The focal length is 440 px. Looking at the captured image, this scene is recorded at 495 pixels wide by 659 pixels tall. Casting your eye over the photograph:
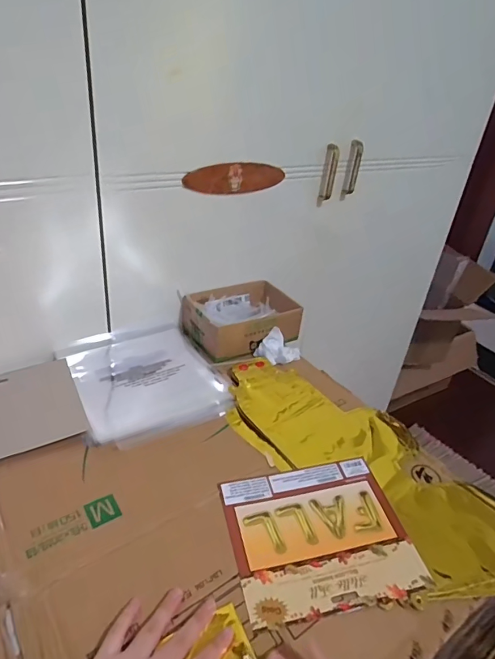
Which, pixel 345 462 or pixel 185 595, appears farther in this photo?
pixel 345 462

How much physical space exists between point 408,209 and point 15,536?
113.8 centimetres

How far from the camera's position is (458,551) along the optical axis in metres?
0.50

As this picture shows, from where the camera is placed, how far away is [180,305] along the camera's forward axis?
79.3cm

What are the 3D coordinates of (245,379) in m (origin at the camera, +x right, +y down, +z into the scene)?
(-0.004, 0.078, 0.692)

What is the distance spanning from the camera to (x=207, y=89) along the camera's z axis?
0.67m

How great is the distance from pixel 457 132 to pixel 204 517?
1033mm

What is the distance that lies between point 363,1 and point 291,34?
0.20 metres

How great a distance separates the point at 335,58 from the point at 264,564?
1.21 metres

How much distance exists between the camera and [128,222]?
2.207 ft

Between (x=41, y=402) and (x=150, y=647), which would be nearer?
(x=150, y=647)

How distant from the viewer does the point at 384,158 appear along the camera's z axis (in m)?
1.19

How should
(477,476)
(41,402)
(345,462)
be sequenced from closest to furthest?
(345,462) → (41,402) → (477,476)

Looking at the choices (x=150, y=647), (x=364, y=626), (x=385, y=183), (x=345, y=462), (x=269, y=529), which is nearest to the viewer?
(x=150, y=647)

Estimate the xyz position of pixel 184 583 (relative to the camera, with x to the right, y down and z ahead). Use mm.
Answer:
(-62, 248, 433)

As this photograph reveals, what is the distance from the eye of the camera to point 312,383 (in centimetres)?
72.3

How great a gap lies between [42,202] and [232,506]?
0.48 meters

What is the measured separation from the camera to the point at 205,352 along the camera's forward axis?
0.75 m

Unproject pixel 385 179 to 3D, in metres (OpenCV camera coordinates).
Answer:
(0.376, -0.409, 1.188)

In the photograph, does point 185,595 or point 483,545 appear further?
point 483,545

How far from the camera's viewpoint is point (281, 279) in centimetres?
153.8

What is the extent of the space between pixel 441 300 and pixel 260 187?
3.660ft

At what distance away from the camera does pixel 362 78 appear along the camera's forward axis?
3.760 ft
